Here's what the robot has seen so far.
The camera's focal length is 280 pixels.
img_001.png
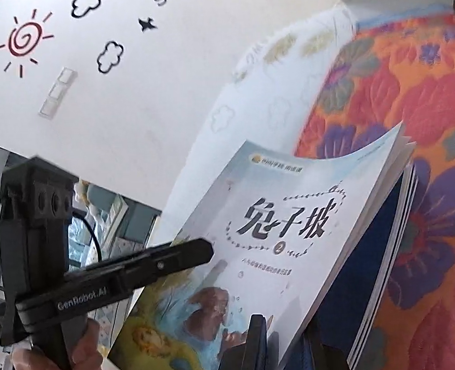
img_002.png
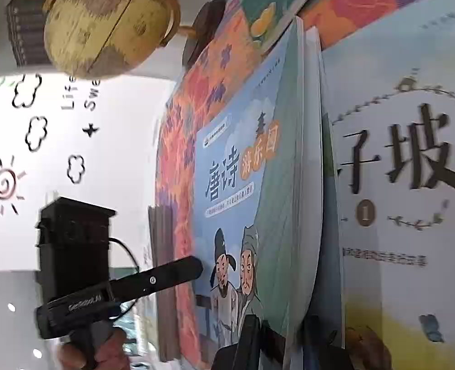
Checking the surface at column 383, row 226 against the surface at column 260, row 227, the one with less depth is the surface at column 383, row 226.
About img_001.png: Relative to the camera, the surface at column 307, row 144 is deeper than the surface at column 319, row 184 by 10.1 cm.
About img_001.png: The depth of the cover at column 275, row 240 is 18.0 cm.
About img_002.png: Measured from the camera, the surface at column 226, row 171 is 21.1 cm away.
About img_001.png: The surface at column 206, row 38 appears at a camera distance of 144.4 cm.
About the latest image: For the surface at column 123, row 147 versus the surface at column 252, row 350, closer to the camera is the surface at column 252, row 350.
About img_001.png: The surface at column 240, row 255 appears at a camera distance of 19.3 cm.
